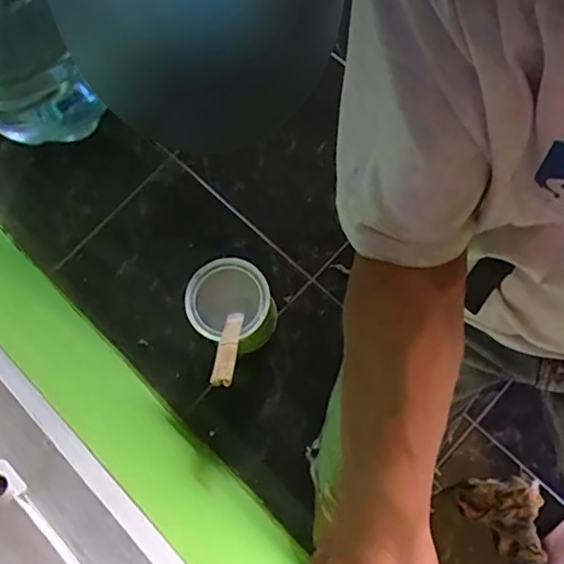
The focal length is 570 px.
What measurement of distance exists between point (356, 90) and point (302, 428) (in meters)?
0.562

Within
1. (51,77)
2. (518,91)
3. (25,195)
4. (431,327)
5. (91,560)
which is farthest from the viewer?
(25,195)

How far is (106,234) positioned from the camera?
2.755 feet

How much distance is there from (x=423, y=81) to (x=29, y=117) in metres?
0.776

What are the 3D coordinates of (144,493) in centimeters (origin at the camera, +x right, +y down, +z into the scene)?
(-17.6, 26.9, 73.3)

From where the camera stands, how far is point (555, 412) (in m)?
0.588

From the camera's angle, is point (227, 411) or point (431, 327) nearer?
point (431, 327)

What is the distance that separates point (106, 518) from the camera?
392 millimetres

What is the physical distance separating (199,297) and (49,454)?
1.164 ft

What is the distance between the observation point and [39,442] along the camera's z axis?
15.95 inches

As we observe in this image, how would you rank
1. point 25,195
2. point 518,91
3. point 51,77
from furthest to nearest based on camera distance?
1. point 25,195
2. point 51,77
3. point 518,91

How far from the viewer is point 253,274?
2.419 ft

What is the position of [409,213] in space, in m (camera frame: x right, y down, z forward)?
(0.069, -0.037, 0.311)

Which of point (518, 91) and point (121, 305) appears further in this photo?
point (121, 305)

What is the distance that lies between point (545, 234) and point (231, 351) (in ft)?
1.184

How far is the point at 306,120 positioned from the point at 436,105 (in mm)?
630

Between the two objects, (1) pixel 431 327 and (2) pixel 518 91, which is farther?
(1) pixel 431 327

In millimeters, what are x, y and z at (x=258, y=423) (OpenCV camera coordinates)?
(-32, 194, 788)

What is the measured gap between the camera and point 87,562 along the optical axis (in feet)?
1.255

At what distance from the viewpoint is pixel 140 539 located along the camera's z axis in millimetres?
391

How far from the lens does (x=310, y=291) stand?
2.726ft

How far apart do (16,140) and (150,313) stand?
382 millimetres

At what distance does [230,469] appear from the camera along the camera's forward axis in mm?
763
